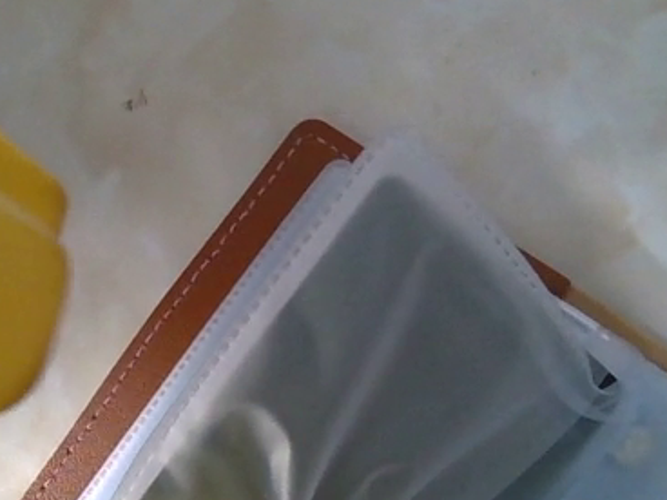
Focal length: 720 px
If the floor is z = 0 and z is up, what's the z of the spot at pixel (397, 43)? 0.0 in
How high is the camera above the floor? 5.0 in
